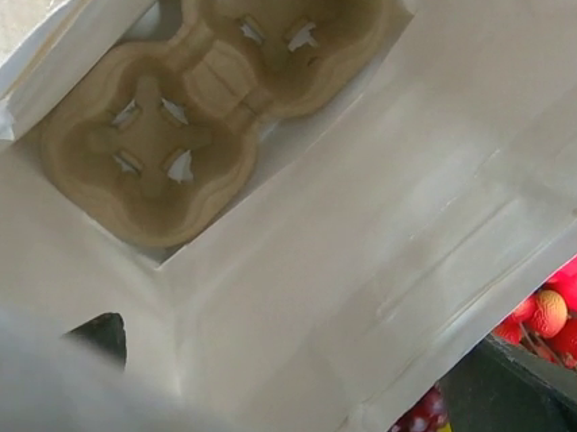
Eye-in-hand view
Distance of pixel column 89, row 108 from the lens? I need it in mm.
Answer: 293
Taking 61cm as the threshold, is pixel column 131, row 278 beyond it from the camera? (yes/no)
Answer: No
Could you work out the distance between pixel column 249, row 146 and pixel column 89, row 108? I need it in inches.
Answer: 3.6
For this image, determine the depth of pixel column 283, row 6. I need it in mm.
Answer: 313
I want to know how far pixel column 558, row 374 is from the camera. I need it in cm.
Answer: 9.4
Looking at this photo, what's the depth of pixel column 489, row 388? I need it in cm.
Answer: 10.7
